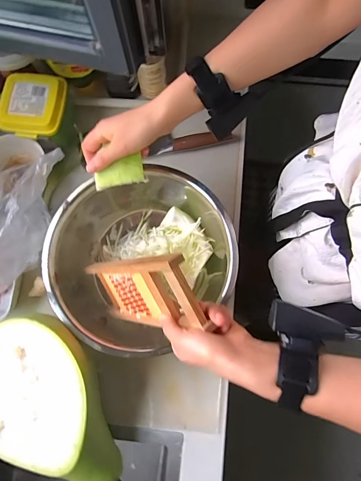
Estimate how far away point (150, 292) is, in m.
0.426
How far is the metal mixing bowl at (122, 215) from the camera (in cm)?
55.6
